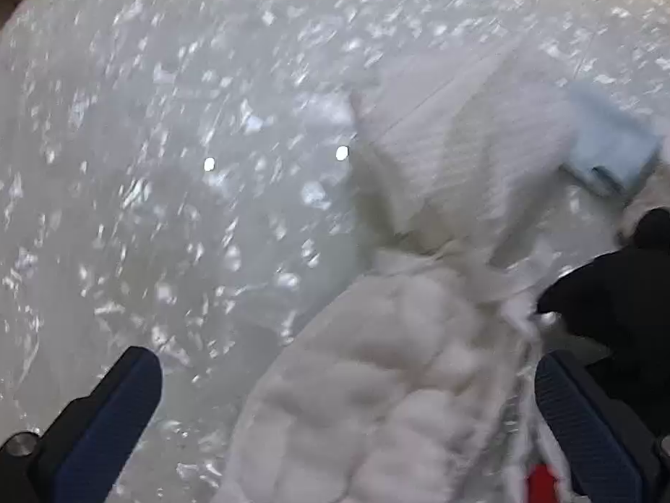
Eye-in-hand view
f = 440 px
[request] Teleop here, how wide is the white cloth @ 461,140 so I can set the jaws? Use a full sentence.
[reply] Width-wise, the white cloth @ 461,140 comes in at 100 mm.
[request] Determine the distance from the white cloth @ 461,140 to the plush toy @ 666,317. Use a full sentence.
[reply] The distance separating the white cloth @ 461,140 and the plush toy @ 666,317 is roughly 122 mm.
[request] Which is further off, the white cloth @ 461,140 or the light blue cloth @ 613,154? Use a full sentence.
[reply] Comparing how far the white cloth @ 461,140 and the light blue cloth @ 613,154 are from the camera, the farther is the light blue cloth.
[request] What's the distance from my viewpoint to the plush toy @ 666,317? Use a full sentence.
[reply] The photo places the plush toy @ 666,317 at a depth of 147 mm.
